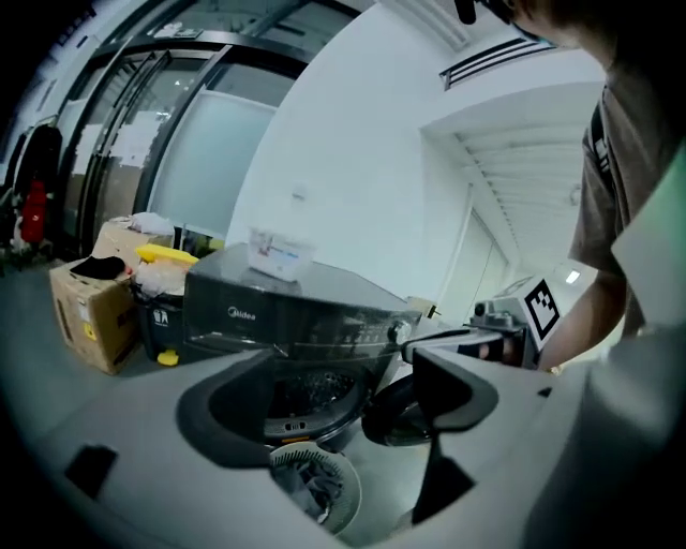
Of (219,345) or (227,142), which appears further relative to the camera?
(227,142)

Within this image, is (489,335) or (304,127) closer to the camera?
(489,335)

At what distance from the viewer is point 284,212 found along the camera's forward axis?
3.295ft

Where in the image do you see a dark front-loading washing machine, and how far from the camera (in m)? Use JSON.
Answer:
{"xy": [288, 312], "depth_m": 0.278}

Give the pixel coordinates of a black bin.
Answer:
[161,316]

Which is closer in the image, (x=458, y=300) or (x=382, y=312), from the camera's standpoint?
(x=382, y=312)

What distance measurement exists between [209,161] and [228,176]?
0.233m

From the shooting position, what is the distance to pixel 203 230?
1.066 m

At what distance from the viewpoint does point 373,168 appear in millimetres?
1145

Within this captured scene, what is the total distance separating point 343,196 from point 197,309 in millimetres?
1133

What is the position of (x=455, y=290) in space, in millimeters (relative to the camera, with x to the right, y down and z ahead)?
(1765, 256, 2275)

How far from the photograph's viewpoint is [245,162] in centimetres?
104.2

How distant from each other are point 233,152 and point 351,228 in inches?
46.34

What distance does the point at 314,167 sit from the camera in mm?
990

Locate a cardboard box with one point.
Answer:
(92, 312)

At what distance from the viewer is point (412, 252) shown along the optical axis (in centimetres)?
152.9

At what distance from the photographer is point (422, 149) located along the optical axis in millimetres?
1263

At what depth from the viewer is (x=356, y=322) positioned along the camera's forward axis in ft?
1.126

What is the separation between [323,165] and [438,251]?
4.975ft

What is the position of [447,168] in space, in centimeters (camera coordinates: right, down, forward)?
(117.3, -119.4, 145.9)

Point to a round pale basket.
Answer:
(348, 484)

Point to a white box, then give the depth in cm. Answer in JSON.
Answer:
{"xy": [282, 254], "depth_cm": 31.6}
